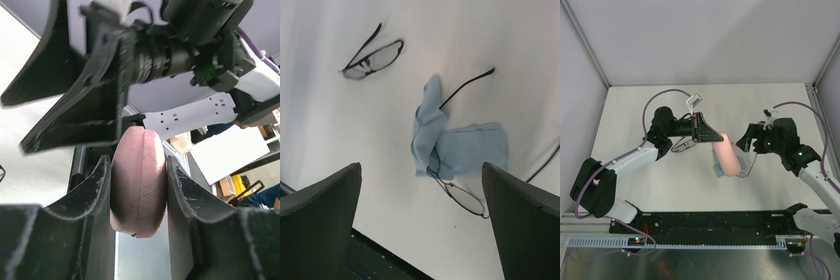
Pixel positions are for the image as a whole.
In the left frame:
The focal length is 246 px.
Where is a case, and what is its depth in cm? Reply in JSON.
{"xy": [139, 189], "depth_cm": 11.0}
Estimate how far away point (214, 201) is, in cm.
8.1
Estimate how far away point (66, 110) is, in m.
0.196
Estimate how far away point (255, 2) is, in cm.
63.8
